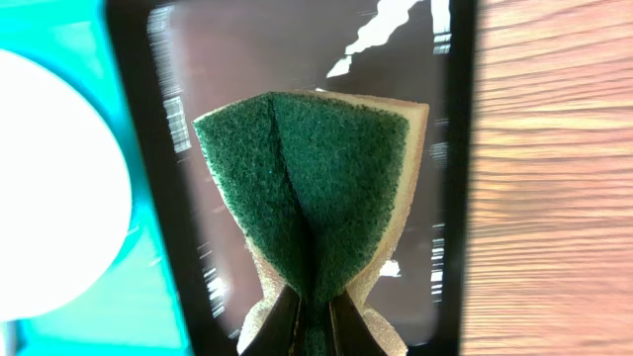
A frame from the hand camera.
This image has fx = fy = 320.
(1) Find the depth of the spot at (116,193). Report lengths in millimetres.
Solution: 236
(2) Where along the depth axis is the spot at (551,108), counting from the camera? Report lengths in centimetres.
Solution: 17.8
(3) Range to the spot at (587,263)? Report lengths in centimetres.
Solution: 20.3
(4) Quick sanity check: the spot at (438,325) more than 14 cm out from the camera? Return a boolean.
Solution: true
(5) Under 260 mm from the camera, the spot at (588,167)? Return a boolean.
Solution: true
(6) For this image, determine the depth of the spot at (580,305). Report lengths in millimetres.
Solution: 212
